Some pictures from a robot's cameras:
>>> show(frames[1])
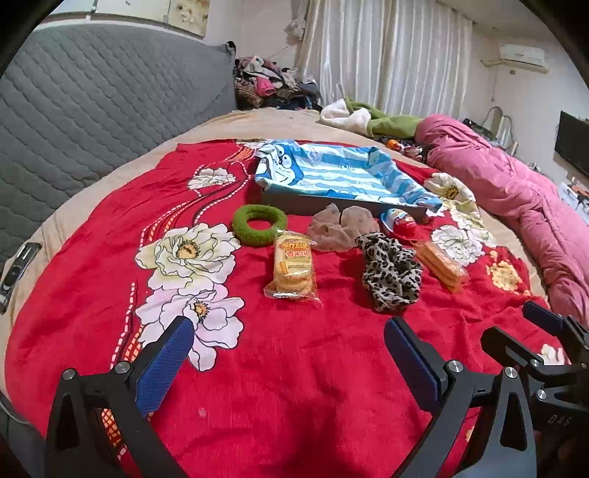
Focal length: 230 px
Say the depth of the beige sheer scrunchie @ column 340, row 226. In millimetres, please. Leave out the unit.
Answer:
280
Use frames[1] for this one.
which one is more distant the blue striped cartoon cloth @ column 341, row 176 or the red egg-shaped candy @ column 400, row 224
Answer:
blue striped cartoon cloth
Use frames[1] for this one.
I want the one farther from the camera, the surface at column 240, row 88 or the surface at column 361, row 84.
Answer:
surface at column 361, row 84
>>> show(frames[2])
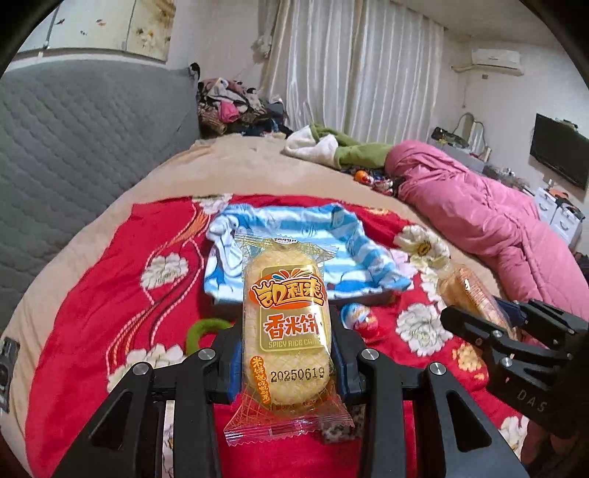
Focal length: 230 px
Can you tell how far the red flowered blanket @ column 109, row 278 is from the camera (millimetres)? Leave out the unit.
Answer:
308
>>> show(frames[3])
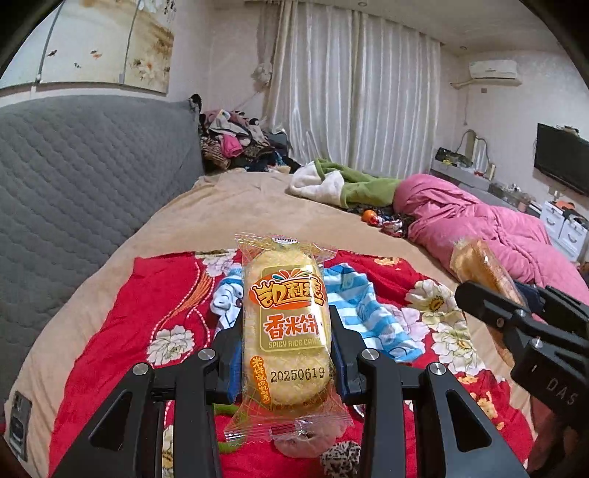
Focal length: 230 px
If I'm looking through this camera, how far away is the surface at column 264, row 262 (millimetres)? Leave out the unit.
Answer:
113
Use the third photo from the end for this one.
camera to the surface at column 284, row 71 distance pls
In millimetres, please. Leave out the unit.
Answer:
1911
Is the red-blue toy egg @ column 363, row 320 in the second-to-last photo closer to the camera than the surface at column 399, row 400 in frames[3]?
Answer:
no
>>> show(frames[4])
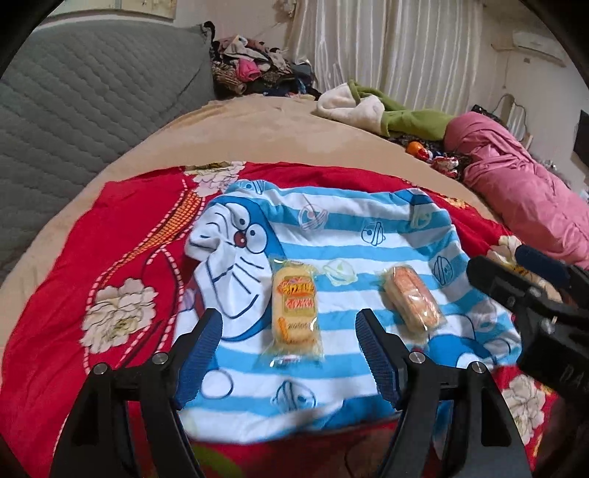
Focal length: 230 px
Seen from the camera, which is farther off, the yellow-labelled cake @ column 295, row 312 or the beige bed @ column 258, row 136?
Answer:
beige bed
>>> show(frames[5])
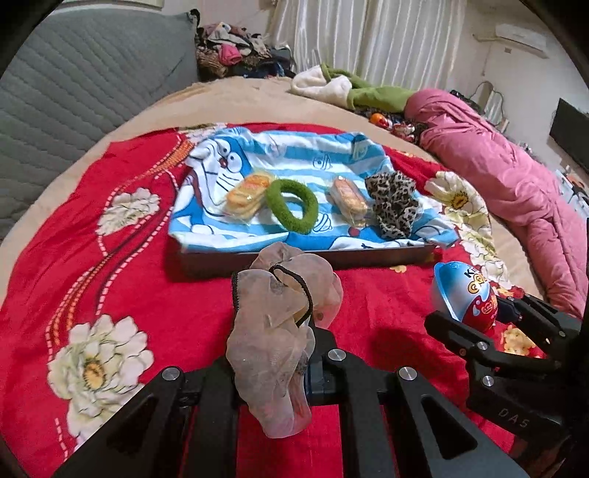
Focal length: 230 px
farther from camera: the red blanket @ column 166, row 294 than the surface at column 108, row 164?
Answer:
no
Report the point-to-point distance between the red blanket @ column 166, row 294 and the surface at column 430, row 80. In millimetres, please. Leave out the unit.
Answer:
3275
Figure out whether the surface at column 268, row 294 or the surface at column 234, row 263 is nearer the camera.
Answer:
surface at column 268, row 294
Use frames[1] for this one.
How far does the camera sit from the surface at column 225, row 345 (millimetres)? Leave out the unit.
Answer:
173
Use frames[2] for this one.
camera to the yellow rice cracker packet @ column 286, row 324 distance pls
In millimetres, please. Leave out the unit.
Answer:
90
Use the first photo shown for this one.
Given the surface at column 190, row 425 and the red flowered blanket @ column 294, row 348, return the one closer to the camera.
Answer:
surface at column 190, row 425
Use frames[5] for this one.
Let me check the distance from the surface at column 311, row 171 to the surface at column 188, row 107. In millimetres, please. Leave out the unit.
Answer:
596
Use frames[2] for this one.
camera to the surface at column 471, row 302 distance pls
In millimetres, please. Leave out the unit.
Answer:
116
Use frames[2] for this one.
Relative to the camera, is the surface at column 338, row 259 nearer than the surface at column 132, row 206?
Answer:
yes
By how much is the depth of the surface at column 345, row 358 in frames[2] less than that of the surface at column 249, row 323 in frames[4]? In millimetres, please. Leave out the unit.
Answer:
123
